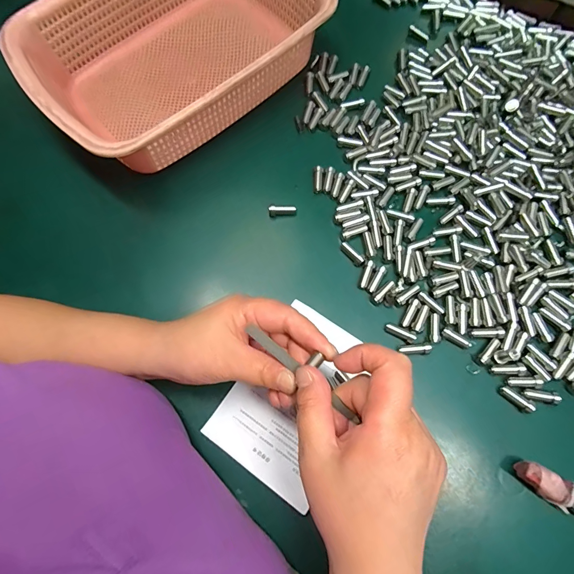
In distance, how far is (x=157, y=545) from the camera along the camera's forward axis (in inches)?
7.50

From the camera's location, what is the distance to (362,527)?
0.580 feet

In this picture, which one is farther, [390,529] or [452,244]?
[452,244]

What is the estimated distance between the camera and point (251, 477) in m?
0.28

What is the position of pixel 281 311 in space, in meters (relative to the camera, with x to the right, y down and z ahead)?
(-0.004, 0.016, 0.239)

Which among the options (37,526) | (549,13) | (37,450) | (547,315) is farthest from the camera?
(549,13)

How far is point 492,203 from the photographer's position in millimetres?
353

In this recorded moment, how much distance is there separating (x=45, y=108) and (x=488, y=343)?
0.44m

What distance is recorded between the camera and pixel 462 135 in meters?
0.37

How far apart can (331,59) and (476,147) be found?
0.639 feet

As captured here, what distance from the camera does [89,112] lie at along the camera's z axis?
39.9cm

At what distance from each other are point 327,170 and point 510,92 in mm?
228

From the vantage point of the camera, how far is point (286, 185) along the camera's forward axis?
1.205ft

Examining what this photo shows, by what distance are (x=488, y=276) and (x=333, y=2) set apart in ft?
0.99

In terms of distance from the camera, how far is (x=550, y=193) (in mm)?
352

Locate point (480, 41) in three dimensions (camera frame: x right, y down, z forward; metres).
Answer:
(0.230, -0.292, 0.422)

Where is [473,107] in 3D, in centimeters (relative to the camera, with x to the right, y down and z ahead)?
(20.5, -19.6, 38.8)

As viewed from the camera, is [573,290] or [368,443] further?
[573,290]

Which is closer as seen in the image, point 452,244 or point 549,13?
point 452,244

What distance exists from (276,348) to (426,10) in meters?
0.48

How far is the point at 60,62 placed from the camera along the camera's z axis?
1.284 feet

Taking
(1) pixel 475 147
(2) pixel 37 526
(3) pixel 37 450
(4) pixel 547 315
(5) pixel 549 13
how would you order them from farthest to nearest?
(5) pixel 549 13, (1) pixel 475 147, (4) pixel 547 315, (3) pixel 37 450, (2) pixel 37 526

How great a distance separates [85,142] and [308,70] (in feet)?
0.85
